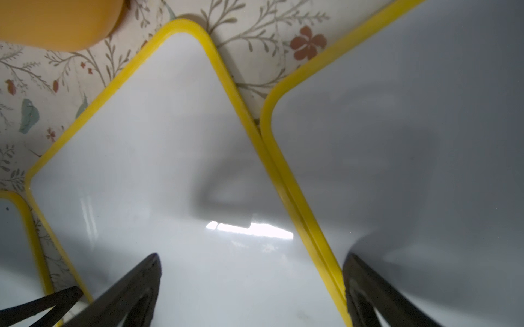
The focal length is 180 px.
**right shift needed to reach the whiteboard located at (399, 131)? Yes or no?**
yes

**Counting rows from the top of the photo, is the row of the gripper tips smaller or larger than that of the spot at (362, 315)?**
smaller

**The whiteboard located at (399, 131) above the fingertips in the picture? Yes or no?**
yes

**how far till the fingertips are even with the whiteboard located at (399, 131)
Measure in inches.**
about 0.7 in

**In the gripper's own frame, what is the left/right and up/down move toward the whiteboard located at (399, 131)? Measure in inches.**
right 2.6 in, up 2.4 in

